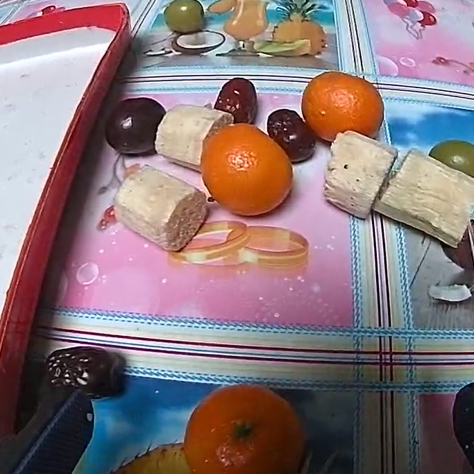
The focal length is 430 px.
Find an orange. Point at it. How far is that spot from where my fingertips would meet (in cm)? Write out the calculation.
Where the fingertips would meet: at (271, 373), depth ≈ 13.1 cm
Orange: at (245, 169), depth ≈ 15.2 cm
Forward = object depth - fingertip depth = 15.2 - 13.1 = 2.1 cm
Right of the fingertips ≈ -0.9 cm
Down from the fingertips ≈ -6.8 cm
Straight-line distance = √(forward² + right² + down²) = √(2.1² + (-0.9)² + (-6.8)²) = 7.2 cm
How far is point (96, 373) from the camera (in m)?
0.127
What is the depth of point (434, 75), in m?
0.224
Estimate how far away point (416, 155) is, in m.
0.154
